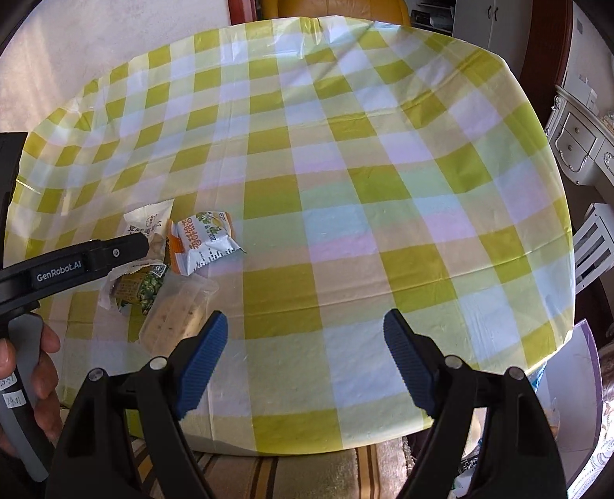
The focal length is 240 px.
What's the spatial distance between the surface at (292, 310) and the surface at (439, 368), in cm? I'd say 12.1 cm.
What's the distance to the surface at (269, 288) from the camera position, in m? Estimated at 0.185 m.
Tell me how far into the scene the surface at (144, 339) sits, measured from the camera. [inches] It's about 5.7 in away.
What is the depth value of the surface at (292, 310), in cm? It's roughly 17.5 cm from the lens.
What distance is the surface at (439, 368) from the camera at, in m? Maybe 0.067 m.
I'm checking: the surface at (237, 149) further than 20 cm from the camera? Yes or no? yes
